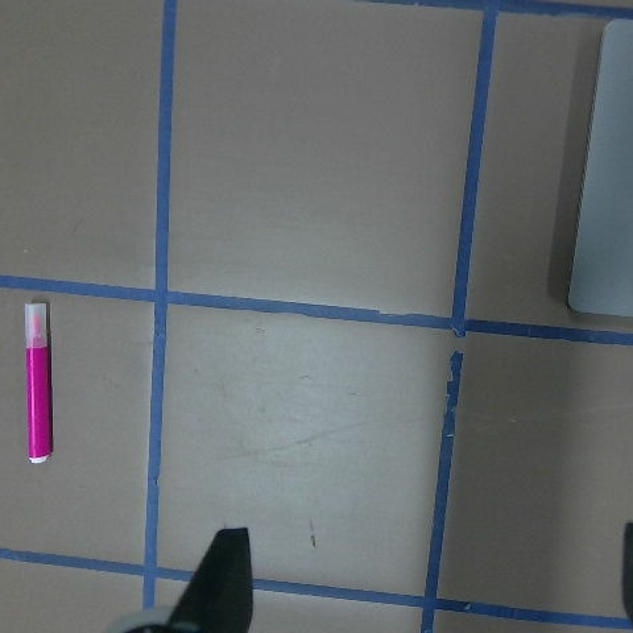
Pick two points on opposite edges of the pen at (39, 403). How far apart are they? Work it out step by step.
Actual size ≈ 13.4 cm
Edges: (36, 302), (41, 461)
Apparent size = √((41 − 36)² + (461 − 302)²) = 159 px
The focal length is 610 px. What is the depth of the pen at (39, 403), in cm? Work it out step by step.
Distance from the camera = focal length × actual size ÷ apparent size = 610 × 13.4 ÷ 159 = 51.4 cm
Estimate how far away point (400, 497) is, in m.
0.507
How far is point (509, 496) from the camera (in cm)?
50.2
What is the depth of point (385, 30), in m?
0.458
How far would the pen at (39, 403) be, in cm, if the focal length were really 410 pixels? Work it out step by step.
Distance from the camera = focal length × actual size ÷ apparent size = 410 × 13.4 ÷ 159 = 34.6 cm
